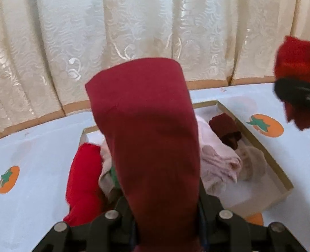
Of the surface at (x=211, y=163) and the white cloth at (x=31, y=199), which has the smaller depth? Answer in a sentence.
The surface at (x=211, y=163) sits closer.
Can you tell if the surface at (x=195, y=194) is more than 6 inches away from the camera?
No.
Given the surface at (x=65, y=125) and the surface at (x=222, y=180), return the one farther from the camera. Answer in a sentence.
It would be the surface at (x=65, y=125).
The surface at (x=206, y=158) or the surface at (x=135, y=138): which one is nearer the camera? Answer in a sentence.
The surface at (x=135, y=138) sits closer.
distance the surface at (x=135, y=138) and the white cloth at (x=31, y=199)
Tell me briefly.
Straight line: 12 inches.
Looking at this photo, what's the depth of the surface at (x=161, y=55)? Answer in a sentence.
The surface at (x=161, y=55) sits about 17 inches away.
